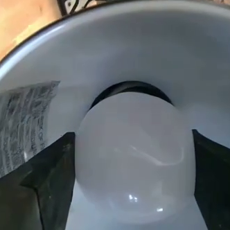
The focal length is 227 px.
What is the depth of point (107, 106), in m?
0.098
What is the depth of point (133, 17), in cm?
8.8
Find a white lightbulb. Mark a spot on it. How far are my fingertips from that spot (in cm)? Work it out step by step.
Where the fingertips would meet: pixel (128, 144), depth ≈ 10.9 cm
White lightbulb: pixel (134, 153), depth ≈ 9.2 cm
Ahead = object depth - fingertip depth = 9.2 - 10.9 = -1.7 cm
Right of the fingertips ≈ 0.1 cm
Down from the fingertips ≈ 0.1 cm
Distance = √(ahead² + right² + down²) = √((-1.7)² + 0.1² + 0.1²) = 1.7 cm
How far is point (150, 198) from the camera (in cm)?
8.9
